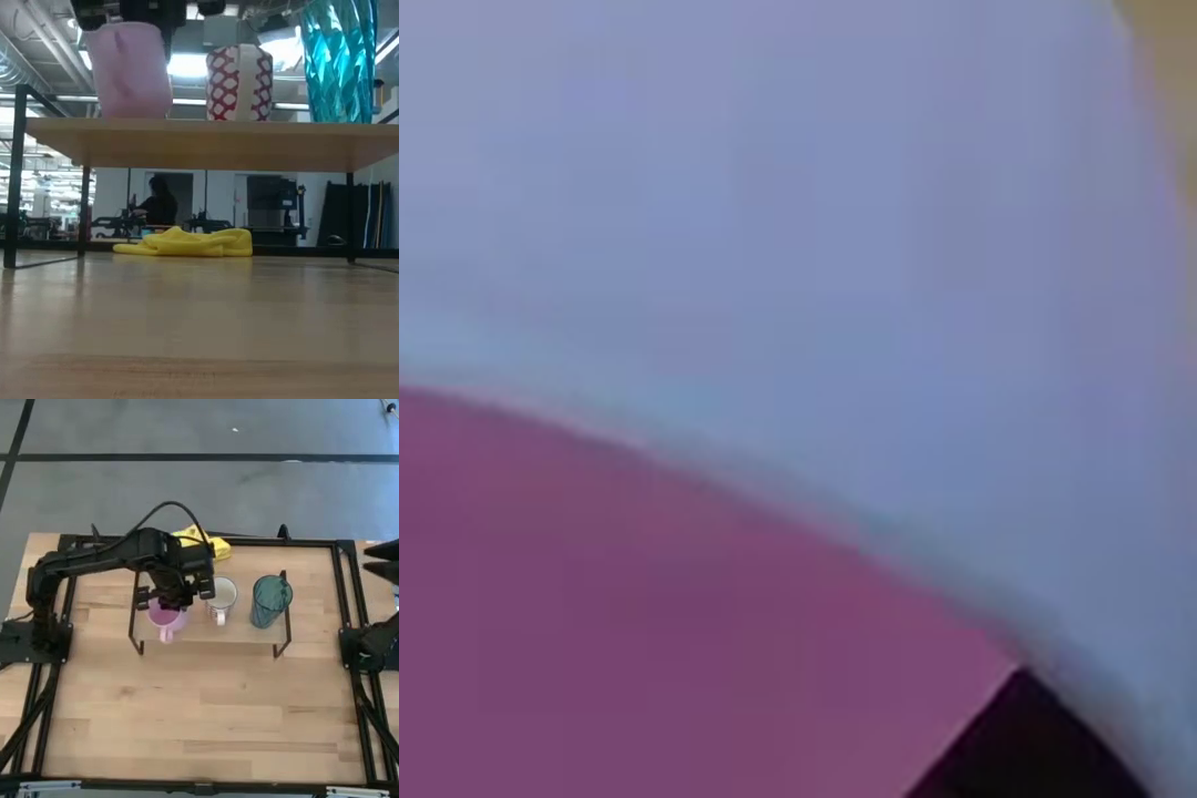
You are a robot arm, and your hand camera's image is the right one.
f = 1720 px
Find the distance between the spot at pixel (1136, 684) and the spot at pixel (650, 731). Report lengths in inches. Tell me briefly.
The distance is about 2.7 inches.
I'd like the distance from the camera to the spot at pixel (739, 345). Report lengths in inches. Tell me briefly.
About 2.7 inches.
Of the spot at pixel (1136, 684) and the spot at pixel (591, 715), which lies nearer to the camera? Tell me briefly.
Should be the spot at pixel (1136, 684).
